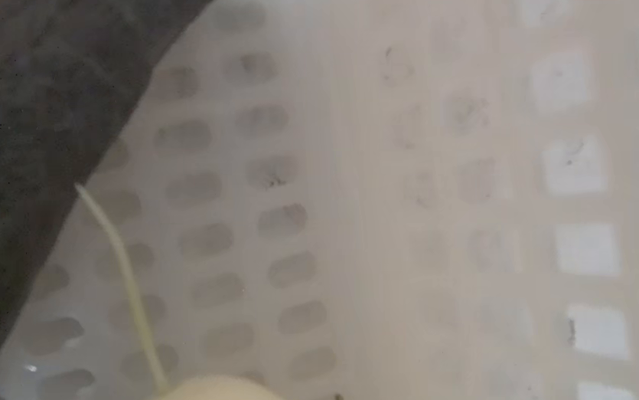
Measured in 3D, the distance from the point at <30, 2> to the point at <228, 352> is 6.6 centimetres.
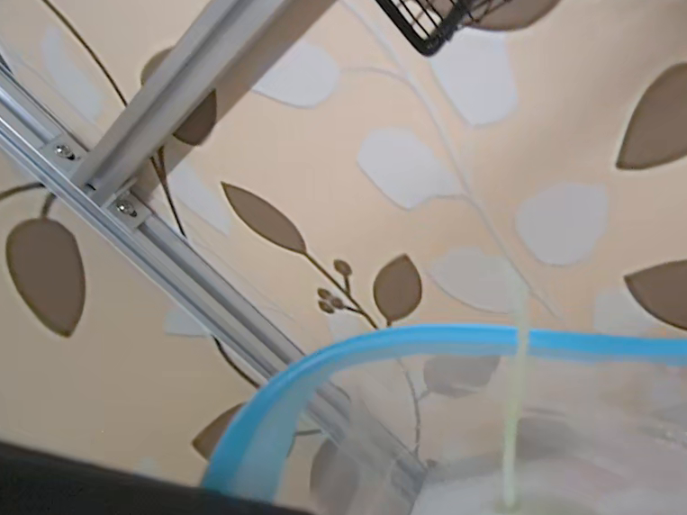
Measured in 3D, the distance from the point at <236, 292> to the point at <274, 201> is 14.1 centimetres.
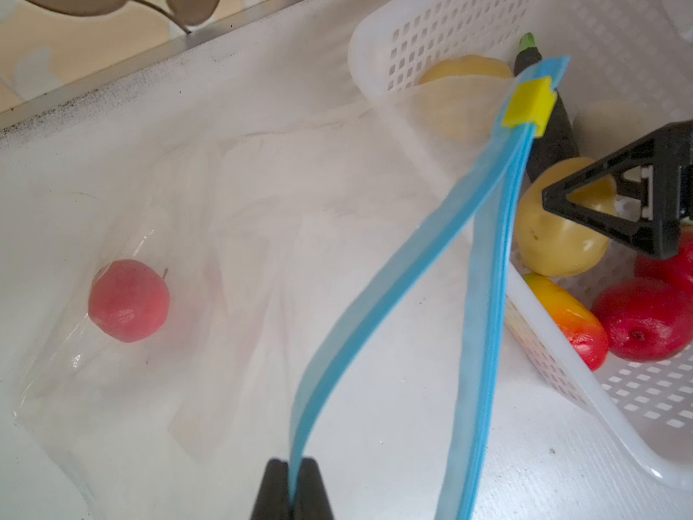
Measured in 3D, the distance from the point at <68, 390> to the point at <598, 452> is 45.9 centimetres.
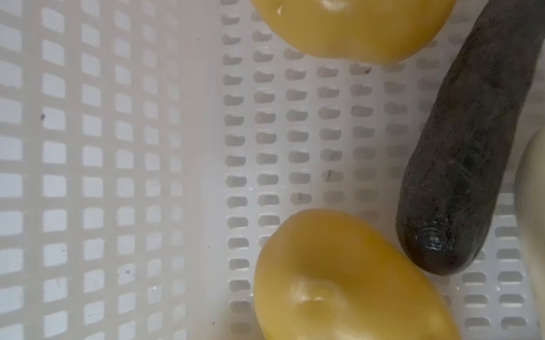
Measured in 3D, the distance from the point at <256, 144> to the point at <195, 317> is 8.1 centimetres.
